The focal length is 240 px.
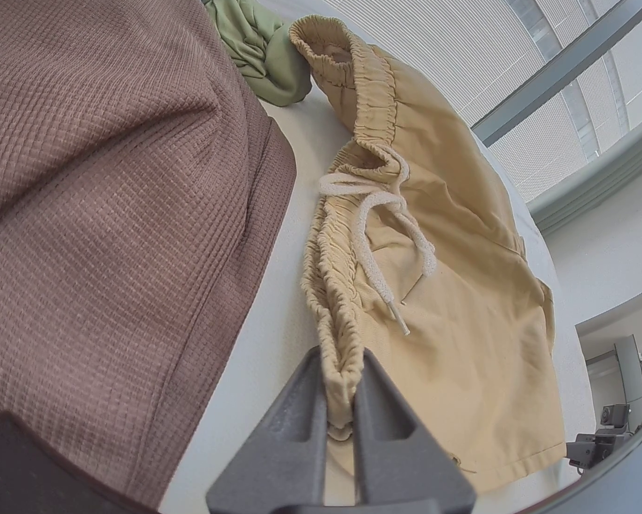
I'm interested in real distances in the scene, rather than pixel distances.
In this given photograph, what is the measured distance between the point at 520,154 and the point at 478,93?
19.33 inches

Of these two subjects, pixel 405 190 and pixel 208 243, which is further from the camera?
pixel 405 190

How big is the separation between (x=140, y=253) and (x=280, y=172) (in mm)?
87

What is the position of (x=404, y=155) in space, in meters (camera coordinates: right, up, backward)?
(0.053, 0.064, -0.139)

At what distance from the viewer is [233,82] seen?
10.7cm

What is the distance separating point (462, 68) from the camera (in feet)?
2.81

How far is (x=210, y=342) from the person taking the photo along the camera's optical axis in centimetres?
8.5

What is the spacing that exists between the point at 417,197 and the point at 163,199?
151mm

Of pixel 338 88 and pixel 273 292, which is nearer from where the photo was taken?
pixel 273 292

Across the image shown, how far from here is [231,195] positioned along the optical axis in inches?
3.70

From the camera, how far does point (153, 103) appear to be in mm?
61

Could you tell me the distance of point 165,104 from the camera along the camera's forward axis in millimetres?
65

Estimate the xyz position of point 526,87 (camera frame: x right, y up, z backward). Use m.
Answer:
(1.118, 0.880, -0.830)

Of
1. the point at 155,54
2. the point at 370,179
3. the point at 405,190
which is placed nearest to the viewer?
the point at 155,54

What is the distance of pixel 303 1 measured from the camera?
1.289 ft

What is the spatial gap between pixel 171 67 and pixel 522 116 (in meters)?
1.56

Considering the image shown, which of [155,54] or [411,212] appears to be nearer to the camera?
[155,54]

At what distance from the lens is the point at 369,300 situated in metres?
0.12

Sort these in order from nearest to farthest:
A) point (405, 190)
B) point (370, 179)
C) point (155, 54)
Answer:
point (155, 54) → point (370, 179) → point (405, 190)

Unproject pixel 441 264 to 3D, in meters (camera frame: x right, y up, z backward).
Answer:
(0.093, -0.007, -0.175)

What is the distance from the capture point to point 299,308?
4.58 inches

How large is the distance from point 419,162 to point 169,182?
5.62 inches

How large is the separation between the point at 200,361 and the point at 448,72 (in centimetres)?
140.9
